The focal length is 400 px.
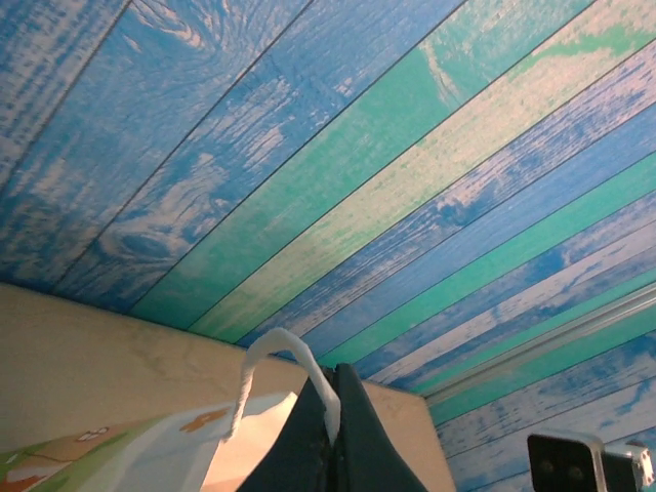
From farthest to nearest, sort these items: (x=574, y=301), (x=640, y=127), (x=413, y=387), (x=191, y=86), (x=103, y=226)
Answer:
(x=413, y=387)
(x=574, y=301)
(x=640, y=127)
(x=103, y=226)
(x=191, y=86)

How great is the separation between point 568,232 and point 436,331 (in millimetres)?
317

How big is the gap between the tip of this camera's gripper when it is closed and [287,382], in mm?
633

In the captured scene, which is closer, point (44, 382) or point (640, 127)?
point (44, 382)

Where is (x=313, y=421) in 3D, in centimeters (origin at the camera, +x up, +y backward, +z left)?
(-2.9, -6.7, 0.3)

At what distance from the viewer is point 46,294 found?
480 mm

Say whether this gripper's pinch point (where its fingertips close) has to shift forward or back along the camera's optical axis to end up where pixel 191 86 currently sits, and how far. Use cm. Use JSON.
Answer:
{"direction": "forward", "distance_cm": 24.6}

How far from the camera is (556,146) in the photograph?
0.501 m

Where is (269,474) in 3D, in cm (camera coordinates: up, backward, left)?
(-3.1, -5.4, 0.8)

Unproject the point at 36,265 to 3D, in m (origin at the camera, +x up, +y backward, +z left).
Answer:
(-0.022, -0.447, 0.331)

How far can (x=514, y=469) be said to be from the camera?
0.910 meters

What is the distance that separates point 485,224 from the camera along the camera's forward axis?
1.941ft

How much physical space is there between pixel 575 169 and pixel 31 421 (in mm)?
701

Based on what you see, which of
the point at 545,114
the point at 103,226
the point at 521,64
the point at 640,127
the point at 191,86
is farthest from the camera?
the point at 640,127

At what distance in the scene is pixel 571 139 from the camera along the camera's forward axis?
0.499m

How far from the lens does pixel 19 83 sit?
308 mm

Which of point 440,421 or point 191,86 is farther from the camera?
point 440,421

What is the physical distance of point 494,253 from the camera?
658 millimetres

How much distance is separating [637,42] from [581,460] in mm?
417

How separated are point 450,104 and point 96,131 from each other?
1.126ft

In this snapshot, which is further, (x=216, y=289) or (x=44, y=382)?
(x=216, y=289)

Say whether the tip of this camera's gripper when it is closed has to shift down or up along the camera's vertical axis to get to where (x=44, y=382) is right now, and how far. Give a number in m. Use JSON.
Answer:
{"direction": "down", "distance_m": 0.108}

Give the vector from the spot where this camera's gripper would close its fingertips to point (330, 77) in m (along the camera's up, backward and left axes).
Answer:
(0.188, -0.270, 0.000)

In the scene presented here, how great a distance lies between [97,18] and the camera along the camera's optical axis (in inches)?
11.36

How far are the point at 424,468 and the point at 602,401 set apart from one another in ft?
1.350

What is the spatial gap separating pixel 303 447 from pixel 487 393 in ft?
3.594

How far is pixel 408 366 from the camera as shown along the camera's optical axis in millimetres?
932
